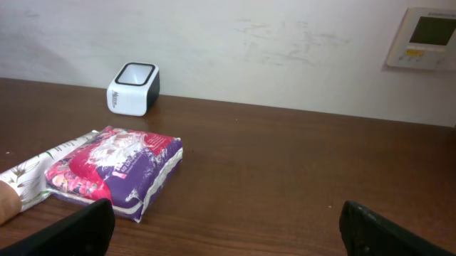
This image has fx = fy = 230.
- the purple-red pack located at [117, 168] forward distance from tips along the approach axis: 15.7cm
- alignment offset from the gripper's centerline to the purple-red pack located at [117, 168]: 13.0cm to the left; 8.8cm down
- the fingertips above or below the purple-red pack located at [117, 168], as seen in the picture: below
